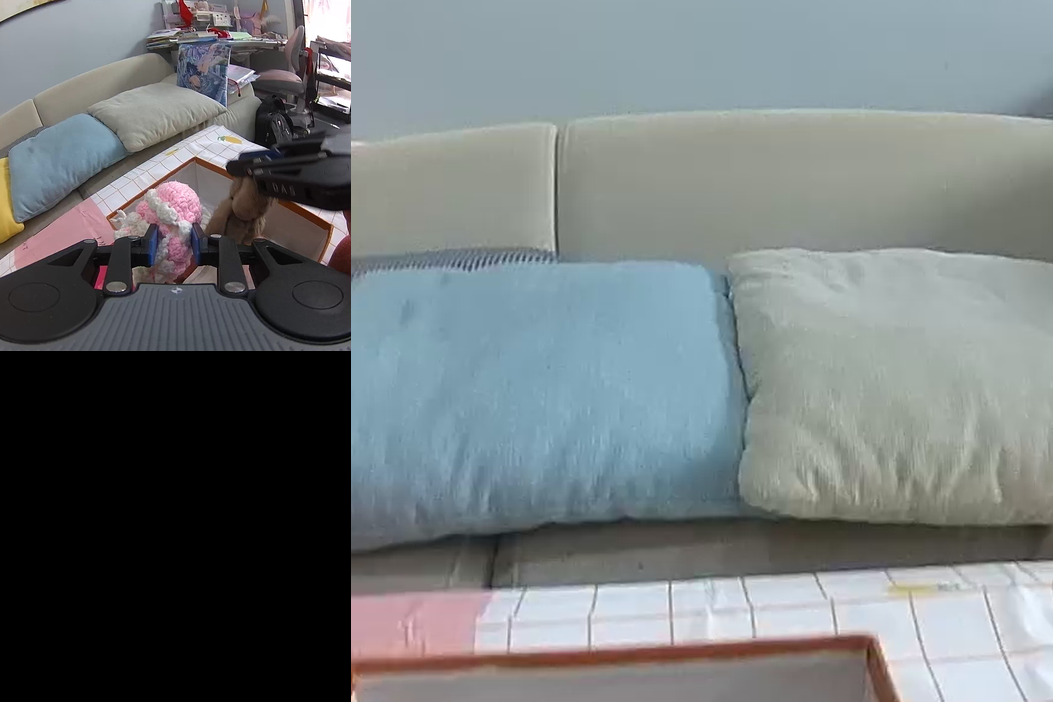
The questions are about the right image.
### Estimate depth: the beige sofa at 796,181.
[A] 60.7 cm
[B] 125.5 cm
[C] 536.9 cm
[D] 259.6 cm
[B] 125.5 cm

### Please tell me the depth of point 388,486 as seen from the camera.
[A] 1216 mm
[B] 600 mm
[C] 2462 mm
[B] 600 mm

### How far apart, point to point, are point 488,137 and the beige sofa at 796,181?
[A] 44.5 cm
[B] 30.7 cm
[A] 44.5 cm

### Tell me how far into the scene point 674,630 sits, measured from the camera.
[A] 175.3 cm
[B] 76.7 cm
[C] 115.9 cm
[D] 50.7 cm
[D] 50.7 cm

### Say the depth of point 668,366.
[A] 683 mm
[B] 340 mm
[A] 683 mm

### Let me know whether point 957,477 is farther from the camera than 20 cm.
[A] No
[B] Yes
[B] Yes

